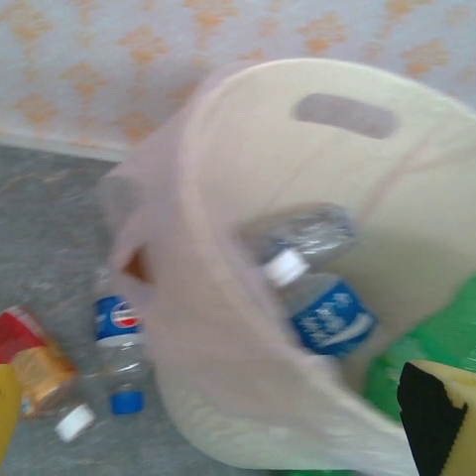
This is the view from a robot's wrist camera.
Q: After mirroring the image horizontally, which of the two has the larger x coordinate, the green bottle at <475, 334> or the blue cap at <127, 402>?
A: The blue cap.
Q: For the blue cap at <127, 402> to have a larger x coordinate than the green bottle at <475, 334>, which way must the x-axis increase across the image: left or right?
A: Left.
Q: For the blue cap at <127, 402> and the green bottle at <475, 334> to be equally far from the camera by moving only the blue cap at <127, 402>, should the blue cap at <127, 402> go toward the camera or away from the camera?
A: Toward the camera.
